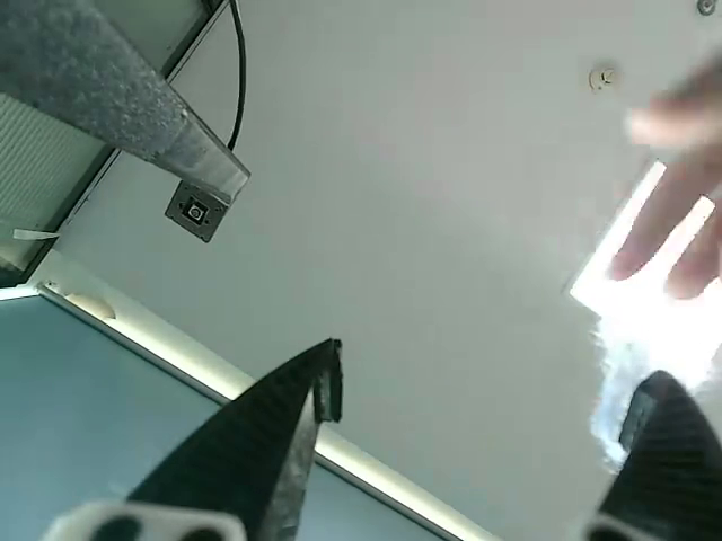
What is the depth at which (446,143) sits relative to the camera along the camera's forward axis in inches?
34.81

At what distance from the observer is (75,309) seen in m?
0.887

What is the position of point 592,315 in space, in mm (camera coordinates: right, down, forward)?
(394, 79, 914)

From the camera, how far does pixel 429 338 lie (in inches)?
36.14

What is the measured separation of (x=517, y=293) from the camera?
0.911 metres

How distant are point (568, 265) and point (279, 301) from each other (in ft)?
1.698

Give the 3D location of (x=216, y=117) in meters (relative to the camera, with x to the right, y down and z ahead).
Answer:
(-0.269, -0.263, 0.875)

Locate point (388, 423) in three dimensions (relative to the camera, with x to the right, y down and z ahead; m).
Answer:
(0.029, 0.279, 0.933)

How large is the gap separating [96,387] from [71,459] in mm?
162

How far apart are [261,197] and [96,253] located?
1.002 feet

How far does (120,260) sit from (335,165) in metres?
0.415

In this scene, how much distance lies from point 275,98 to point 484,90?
358 mm

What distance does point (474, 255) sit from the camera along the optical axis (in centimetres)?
90.4

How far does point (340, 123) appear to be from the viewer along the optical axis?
88.0cm

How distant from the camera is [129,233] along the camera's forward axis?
2.938 feet

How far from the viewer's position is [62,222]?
0.887 m

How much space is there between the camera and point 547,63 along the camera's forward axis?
2.856 ft

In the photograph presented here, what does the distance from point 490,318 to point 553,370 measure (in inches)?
5.92

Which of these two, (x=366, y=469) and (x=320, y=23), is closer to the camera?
(x=320, y=23)
